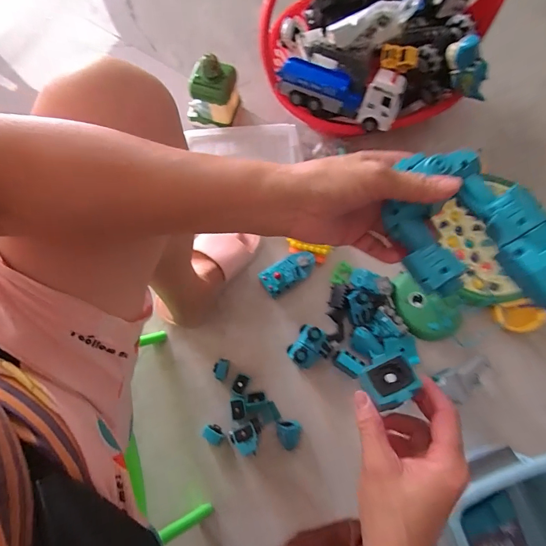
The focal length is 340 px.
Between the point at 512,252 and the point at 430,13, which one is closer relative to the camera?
the point at 512,252

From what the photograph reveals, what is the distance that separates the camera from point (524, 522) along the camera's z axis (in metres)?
0.559

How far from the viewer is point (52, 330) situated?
307 millimetres

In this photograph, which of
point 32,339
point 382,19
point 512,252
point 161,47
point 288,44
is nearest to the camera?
point 512,252

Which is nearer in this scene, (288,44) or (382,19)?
(382,19)

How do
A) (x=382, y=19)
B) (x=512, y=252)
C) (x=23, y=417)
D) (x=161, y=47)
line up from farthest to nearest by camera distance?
(x=161, y=47), (x=382, y=19), (x=23, y=417), (x=512, y=252)

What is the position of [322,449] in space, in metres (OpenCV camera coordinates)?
(0.088, 0.316, 0.611)

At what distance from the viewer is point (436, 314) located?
0.624 m

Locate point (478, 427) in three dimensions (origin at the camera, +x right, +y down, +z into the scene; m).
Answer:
(0.399, 0.299, 0.661)

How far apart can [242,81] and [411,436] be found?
33.15 inches

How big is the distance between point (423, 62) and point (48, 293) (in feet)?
2.096

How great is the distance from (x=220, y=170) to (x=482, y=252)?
0.593 meters

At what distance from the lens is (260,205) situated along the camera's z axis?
0.780 feet

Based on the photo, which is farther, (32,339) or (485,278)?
(485,278)

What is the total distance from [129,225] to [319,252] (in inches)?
17.37

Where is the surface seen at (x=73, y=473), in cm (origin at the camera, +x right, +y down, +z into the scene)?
(-16.1, 16.1, 27.4)

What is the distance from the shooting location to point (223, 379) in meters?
0.632

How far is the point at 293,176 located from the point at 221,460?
0.554m

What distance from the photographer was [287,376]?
686 millimetres

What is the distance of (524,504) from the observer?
1.823 feet

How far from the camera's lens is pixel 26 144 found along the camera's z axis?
0.690 feet

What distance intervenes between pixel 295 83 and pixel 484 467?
26.13 inches

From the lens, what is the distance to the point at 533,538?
21.87 inches
